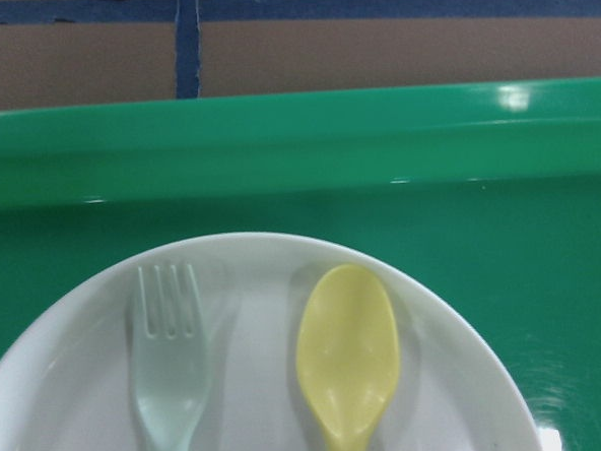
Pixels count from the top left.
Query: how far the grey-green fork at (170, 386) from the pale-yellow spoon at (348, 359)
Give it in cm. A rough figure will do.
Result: approximately 6 centimeters
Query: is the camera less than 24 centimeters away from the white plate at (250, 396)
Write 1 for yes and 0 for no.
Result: 1
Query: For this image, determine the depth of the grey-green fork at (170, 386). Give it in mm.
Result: approximately 156 millimeters
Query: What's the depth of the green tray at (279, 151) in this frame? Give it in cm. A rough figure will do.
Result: approximately 15 centimeters
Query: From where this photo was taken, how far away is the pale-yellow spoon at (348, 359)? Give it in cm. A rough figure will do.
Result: approximately 16 centimeters
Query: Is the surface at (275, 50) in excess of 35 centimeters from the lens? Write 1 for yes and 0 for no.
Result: 0
